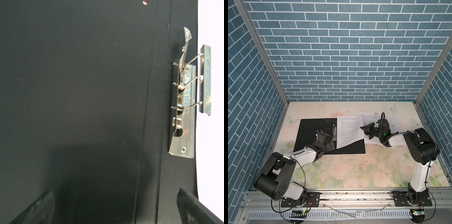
How far apart are the jaw tips and the silver metal lever clamp located at (184,108) in centimeters? Use a full sentence.
Measured from the fingertips, the silver metal lever clamp located at (184,108) is 10.5 cm away.
